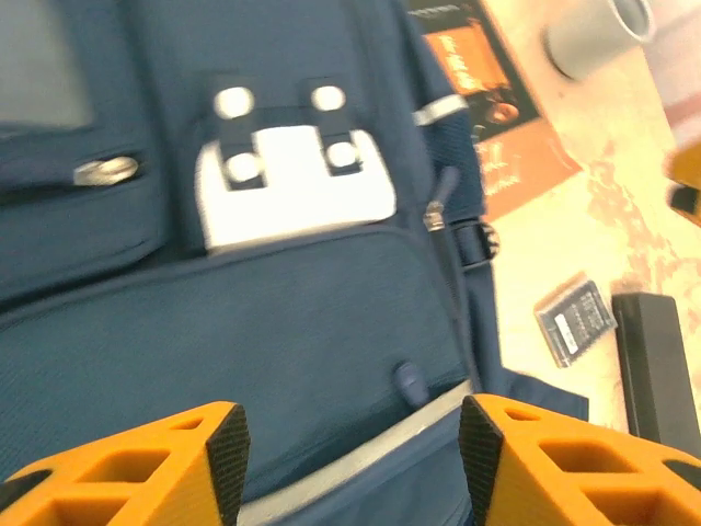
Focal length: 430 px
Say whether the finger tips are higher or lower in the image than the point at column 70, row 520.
Higher.
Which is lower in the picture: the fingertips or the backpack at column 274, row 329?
The fingertips.
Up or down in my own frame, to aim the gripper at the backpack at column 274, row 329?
Down.
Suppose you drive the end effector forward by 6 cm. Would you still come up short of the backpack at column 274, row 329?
Yep.
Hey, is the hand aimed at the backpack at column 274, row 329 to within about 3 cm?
Nope.
